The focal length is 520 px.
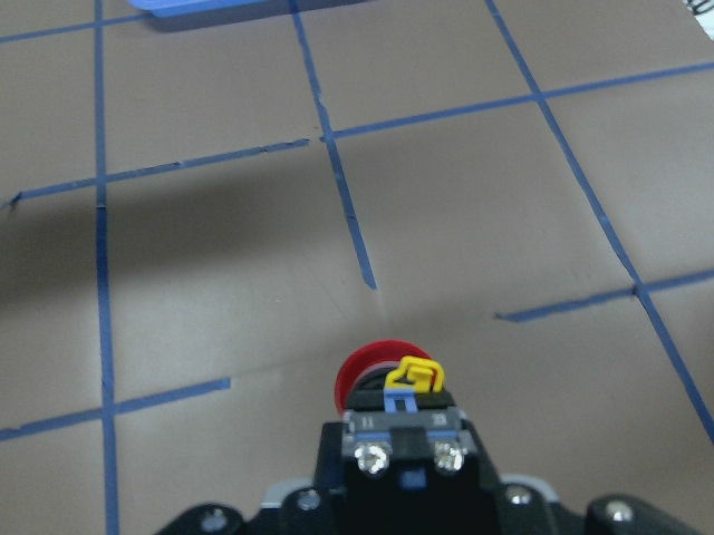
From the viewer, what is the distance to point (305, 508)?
11.0 cm

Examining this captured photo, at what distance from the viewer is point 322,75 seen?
0.59 m

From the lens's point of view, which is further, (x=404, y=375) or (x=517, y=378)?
(x=517, y=378)

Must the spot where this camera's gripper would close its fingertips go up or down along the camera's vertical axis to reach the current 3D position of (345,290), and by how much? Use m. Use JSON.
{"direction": "up", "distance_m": 0.037}

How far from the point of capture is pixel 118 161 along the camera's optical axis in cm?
53.8

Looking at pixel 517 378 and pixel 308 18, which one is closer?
pixel 517 378

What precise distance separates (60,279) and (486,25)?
54.5 centimetres

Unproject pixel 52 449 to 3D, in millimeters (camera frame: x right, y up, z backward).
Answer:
(-245, -146, -414)

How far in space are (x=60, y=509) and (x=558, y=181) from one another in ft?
1.72

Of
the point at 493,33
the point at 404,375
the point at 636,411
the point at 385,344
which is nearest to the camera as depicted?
the point at 404,375

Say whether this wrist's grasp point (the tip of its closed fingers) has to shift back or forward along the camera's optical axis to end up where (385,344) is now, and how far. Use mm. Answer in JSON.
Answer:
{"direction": "forward", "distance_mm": 20}

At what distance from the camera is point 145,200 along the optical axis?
517 millimetres

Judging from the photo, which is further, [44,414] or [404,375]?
[44,414]

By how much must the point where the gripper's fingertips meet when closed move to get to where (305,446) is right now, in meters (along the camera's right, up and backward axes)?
(-0.055, -0.085, -0.255)

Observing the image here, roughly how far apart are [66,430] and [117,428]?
0.04 meters

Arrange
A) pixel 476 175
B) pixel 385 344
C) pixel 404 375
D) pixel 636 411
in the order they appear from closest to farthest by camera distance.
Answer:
pixel 404 375
pixel 385 344
pixel 636 411
pixel 476 175

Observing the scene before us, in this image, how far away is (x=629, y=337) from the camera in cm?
45.2

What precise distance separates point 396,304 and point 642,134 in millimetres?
329

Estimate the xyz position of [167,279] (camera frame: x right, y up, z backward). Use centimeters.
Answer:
(-17.7, -1.1, -47.9)

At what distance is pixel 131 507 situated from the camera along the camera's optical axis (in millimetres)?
395

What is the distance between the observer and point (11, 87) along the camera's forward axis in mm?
584

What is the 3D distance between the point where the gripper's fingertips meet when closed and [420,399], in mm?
28

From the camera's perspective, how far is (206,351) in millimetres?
449

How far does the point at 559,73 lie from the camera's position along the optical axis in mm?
588

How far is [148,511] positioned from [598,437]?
357mm

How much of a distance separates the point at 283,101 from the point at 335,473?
508 mm

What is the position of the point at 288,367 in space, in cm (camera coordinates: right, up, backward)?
(-6.0, -8.5, -44.2)
